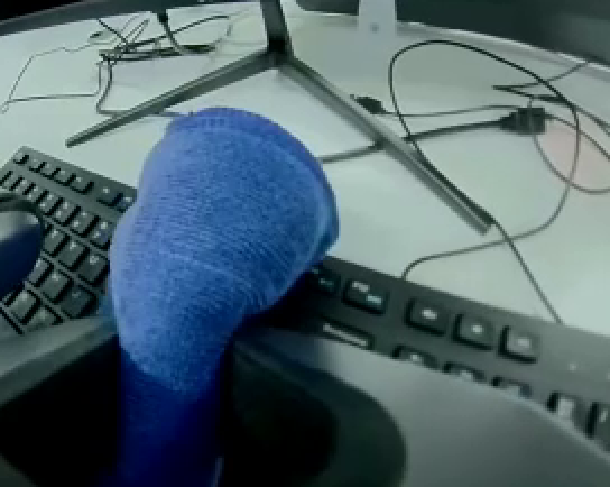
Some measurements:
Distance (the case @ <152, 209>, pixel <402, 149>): not in this picture
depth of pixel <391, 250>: 19 cm
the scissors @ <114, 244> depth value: scissors not found
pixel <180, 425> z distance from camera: 9 cm
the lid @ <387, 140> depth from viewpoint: lid not found
